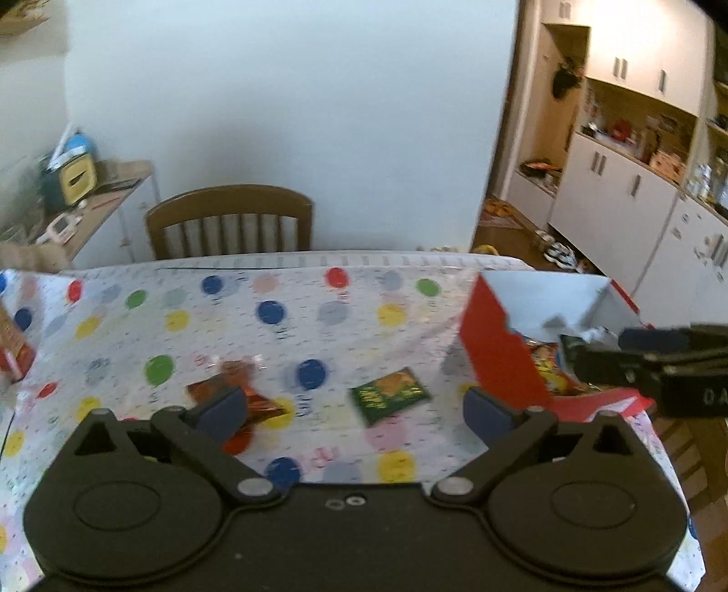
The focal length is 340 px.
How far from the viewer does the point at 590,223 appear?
187.0 centimetres

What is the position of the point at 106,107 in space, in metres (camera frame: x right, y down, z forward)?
(-0.868, -0.703, 0.763)

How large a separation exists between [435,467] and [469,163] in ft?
3.889

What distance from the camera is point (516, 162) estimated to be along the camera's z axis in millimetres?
2600

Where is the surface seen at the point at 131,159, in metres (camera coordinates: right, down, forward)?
(-0.807, -0.540, 0.918)

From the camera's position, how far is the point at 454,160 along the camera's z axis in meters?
1.170

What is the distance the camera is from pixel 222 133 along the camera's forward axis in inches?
37.67

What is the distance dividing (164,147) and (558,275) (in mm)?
1200

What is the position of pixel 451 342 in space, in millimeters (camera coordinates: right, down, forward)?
(130, 44, 465)

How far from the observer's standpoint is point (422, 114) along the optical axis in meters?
1.034

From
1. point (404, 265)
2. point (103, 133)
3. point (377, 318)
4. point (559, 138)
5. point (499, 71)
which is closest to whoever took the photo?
point (377, 318)

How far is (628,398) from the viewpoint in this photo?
0.987 ft

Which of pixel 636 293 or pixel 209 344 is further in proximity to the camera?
pixel 636 293

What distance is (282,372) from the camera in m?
0.405

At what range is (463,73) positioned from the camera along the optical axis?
3.078ft

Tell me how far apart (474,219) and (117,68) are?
1.526 metres

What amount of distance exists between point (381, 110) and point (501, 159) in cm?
220.4

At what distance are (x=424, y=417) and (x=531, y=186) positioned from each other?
276.7 centimetres

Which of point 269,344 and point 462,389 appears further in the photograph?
point 269,344

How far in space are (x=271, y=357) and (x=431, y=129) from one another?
1.032 m

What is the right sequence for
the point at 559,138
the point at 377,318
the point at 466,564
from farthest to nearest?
the point at 559,138 → the point at 377,318 → the point at 466,564

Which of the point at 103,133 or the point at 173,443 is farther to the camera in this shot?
the point at 103,133

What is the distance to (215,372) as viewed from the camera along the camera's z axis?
1.290ft
